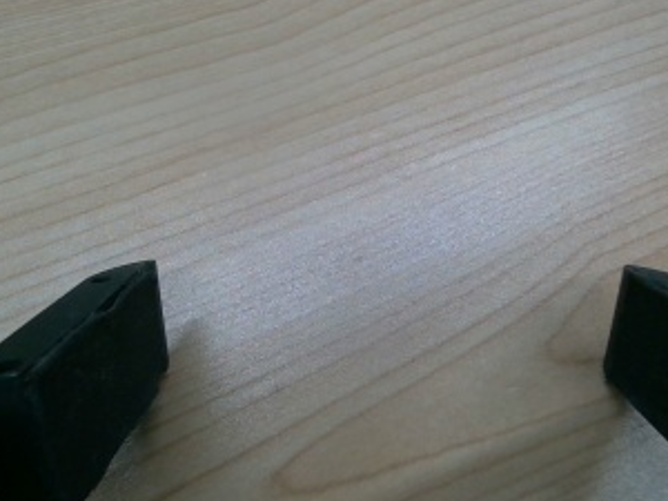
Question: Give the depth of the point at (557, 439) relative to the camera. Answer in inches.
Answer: Roughly 3.6 inches from the viewpoint.

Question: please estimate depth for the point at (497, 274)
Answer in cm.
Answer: That's 10.4 centimeters.

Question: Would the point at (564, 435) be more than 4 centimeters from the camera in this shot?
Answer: yep

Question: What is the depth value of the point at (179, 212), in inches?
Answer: I'd estimate 4.5 inches.

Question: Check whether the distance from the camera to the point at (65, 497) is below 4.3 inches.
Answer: yep

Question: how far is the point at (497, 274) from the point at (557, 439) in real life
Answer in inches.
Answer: I get 1.4 inches.

